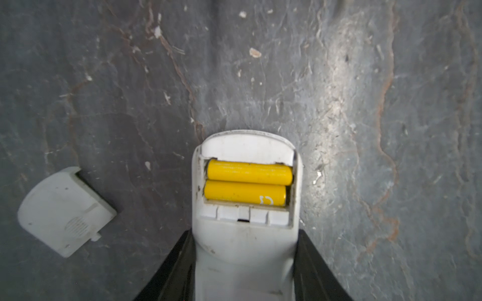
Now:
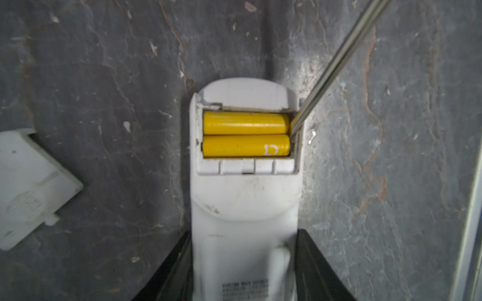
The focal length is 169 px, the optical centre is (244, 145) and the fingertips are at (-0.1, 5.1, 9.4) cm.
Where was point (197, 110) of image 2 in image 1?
[199, 161]
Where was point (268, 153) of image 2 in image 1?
[264, 203]
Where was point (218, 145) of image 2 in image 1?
[217, 192]
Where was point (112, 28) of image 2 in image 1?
[133, 83]
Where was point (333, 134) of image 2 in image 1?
[340, 175]
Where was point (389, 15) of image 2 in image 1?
[412, 48]
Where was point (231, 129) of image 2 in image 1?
[232, 176]
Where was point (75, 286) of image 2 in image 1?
[114, 287]
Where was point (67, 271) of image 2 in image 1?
[108, 275]
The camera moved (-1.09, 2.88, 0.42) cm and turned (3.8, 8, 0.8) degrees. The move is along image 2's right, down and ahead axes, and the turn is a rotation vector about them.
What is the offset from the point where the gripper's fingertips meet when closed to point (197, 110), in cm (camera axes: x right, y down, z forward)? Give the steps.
Same point in image 1: (199, 161)
Lens distortion: small
With the camera's turn undone = (199, 161) rotated by (-3.8, -8, -0.8) degrees = (172, 174)
Shift in y = 174 - 110 = 64 px
Pixels from centre = 174 - 145 = 29 px
Depth = (focal length × move down - pixels from centre × move ahead) / shift = (169 × 2.88 - 29 × 0.42) / 64 = (486.72 - 12.18) / 64 = 474.54 / 64 = 7.4 cm
Right of the camera ≈ -2.0 cm
Down from the camera ≈ -1.4 cm
Offset = (right, down, depth) - fingertips = (-2.0, -1.4, 7.4) - (-0.1, 5.1, 9.4) = (-1.9, -6.5, -2.0) cm
Would the fingertips close on that exact spot? no
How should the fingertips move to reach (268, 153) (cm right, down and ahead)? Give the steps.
Same point in image 1: (264, 203)
Lens distortion: small
With the camera's turn undone = (264, 203) rotated by (-3.8, -8, -0.8) degrees = (241, 215)
Shift in y = 215 - 153 = 62 px
Pixels from centre = 215 - 145 = 70 px
Depth = (focal length × move down - pixels from centre × move ahead) / shift = (169 × 2.88 - 70 × 0.42) / 62 = (486.72 - 29.4) / 62 = 457.32 / 62 = 7.4 cm
Right of the camera = (x - centre x) × depth / focal length = (268 - 244) × 7.4 / 169 = 1.1 cm
Down from the camera = (y - centre y) × depth / focal length = (153 - 145) × 7.4 / 169 = 0.4 cm
Offset = (right, down, depth) - fingertips = (1.1, 0.4, 7.4) - (-0.1, 5.1, 9.4) = (1.2, -4.7, -2.0) cm
Would the fingertips close on that exact spot? no
